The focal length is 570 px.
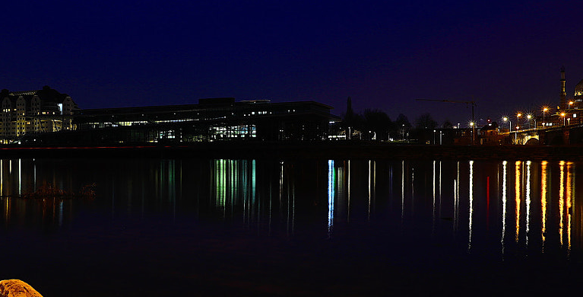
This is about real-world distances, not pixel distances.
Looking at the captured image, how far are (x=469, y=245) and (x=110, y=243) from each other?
22.9ft

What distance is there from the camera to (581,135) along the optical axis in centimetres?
7684

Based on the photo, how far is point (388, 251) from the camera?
35.8 feet

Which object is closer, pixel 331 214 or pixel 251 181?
pixel 331 214

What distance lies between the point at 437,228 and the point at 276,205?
18.3 ft

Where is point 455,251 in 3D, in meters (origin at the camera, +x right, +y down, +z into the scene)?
(2.87, 1.88, 11.06)

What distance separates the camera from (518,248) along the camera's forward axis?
11.5m

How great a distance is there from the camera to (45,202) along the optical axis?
17916mm

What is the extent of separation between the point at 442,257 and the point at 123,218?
8.03 meters

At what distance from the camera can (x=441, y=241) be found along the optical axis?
1222 centimetres

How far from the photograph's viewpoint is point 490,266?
982cm

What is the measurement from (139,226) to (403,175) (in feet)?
85.5

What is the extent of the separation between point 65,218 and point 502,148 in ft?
177

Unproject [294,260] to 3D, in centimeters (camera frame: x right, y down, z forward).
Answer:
(0, 191, 982)

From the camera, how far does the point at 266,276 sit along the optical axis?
28.5 feet

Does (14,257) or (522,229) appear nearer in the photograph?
(14,257)

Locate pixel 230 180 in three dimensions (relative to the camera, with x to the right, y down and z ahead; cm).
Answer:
(-343, 175, 3100)

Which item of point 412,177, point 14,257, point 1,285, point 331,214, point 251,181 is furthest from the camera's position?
point 412,177

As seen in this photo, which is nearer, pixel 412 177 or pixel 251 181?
pixel 251 181

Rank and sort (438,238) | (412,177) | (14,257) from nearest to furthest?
(14,257) → (438,238) → (412,177)

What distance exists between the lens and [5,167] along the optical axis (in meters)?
46.2

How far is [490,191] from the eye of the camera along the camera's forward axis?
80.3 ft

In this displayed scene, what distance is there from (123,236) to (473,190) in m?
17.1
